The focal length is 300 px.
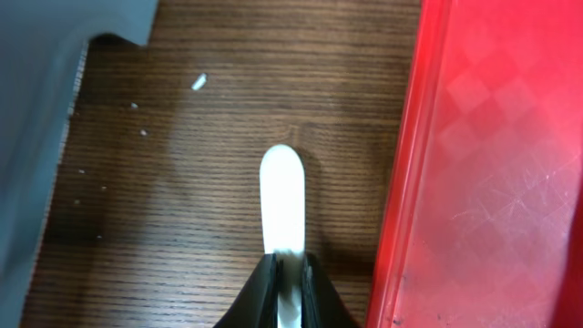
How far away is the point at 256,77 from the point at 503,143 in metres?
0.094

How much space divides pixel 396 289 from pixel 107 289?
110 mm

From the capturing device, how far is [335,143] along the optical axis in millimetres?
108

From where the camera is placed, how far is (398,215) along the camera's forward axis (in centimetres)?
10.9

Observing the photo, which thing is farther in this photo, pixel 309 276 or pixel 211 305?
pixel 211 305

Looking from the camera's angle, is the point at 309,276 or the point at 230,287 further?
the point at 230,287

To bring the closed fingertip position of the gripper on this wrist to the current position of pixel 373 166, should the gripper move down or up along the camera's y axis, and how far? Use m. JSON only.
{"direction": "up", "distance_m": 0.033}

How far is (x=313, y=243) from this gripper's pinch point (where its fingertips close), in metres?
0.018

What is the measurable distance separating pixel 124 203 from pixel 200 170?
3.1cm

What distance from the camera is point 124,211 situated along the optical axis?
0.109m

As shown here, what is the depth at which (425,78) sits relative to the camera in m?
0.106

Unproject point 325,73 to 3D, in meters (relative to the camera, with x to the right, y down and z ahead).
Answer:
(0.012, -0.033, 0.106)

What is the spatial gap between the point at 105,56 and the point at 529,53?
0.503 ft

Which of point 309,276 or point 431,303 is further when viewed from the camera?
point 431,303

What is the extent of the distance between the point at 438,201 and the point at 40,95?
0.143 meters

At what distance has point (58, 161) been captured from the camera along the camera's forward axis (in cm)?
10.7

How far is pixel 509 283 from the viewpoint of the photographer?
11.2cm

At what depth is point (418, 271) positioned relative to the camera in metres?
0.111

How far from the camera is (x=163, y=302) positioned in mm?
111

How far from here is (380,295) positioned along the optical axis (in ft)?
0.363

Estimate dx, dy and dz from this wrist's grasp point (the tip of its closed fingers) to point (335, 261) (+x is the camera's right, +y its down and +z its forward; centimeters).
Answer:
(1.7, 0.3, 1.6)

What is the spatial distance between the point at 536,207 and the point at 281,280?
0.099m

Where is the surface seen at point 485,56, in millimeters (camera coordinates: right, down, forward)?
(70, -39, 106)

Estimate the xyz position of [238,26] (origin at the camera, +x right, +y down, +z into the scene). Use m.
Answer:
(-0.019, -0.049, 0.104)

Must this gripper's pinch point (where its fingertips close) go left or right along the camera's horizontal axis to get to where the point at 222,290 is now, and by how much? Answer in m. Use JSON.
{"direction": "left", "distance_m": 0.025}
